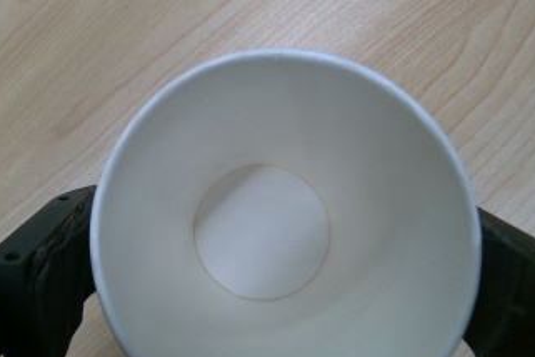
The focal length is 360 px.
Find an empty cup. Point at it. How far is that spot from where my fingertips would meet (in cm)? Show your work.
Where the fingertips would meet: at (247, 206), depth ~ 11.2 cm
Empty cup: at (287, 242), depth ~ 14.1 cm
Ahead = object depth - fingertip depth = 14.1 - 11.2 = 2.9 cm
Right of the fingertips ~ 1.8 cm
Down from the fingertips ~ 1.4 cm
Total distance = sqrt(ahead**2 + right**2 + down**2) = sqrt(2.9**2 + 1.8**2 + 1.4**2) = 3.7 cm
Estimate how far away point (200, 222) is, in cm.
14.4
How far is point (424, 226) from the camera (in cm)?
8.3
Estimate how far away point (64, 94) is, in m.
0.154
